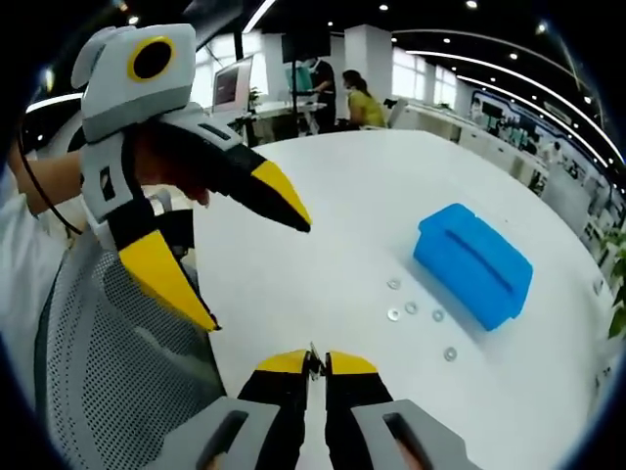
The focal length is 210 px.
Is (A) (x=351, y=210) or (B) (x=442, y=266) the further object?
(A) (x=351, y=210)

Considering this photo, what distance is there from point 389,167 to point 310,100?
2056 millimetres

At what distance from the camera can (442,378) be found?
14.7 centimetres

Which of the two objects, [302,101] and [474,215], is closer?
[474,215]

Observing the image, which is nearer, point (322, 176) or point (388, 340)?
point (388, 340)

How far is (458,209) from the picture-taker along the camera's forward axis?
0.864ft

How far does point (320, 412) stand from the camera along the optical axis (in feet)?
0.45

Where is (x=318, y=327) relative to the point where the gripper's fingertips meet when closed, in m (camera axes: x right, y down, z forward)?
(-0.002, 0.017, 0.074)

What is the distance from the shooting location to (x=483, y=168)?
563 millimetres

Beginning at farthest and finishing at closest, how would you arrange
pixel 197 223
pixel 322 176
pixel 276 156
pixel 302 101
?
1. pixel 302 101
2. pixel 276 156
3. pixel 322 176
4. pixel 197 223

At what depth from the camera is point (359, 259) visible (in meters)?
0.26

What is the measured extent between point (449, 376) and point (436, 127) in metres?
3.59

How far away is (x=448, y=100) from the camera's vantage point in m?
3.54

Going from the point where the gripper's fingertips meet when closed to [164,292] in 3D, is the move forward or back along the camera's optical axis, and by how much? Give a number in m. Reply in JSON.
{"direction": "back", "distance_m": 0.058}

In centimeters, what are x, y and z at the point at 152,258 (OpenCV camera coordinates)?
(-7.0, 0.4, 6.8)

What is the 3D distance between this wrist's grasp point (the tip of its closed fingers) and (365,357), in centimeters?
7.7

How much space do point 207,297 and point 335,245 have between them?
18.0 centimetres

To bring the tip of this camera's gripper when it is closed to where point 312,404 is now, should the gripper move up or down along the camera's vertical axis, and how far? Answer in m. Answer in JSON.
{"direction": "down", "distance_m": 0.074}

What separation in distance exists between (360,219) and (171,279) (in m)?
0.29

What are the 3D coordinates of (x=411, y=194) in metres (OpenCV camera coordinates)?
(0.195, -0.112, 0.382)

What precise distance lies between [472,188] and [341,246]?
0.45m

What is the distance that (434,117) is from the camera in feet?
7.48

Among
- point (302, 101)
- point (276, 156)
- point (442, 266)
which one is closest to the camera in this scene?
point (442, 266)

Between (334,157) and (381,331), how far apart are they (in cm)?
47.1

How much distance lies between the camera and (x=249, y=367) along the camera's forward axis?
0.17m

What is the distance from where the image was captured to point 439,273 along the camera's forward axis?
0.23 meters

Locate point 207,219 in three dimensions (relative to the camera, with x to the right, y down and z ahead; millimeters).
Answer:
(-197, -54, 338)
